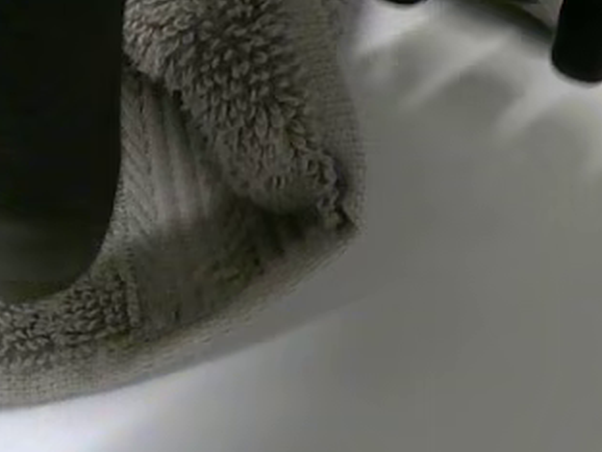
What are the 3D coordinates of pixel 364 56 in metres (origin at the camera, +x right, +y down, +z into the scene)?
(0.016, -0.042, 0.189)

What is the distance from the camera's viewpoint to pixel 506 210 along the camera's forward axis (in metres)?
0.164

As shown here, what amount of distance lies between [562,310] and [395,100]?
6.5 cm

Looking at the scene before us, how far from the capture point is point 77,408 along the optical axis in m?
0.134

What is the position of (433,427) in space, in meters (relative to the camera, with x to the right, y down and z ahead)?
(0.023, 0.035, 0.132)

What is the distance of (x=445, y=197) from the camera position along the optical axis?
165 mm

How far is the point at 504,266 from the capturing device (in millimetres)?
155

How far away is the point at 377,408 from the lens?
0.133m

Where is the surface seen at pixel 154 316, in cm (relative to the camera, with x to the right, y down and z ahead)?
(-2.6, 1.6, 14.0)

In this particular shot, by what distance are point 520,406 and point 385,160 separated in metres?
0.062

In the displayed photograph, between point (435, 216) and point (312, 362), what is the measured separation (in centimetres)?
4.4

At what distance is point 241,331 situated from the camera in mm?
142

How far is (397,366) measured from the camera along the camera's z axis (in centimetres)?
13.8

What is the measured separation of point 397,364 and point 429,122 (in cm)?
6.5

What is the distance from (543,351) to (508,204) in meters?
0.036

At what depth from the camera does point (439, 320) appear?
0.145m

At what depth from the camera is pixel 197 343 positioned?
13.9 cm

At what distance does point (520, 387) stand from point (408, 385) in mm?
21
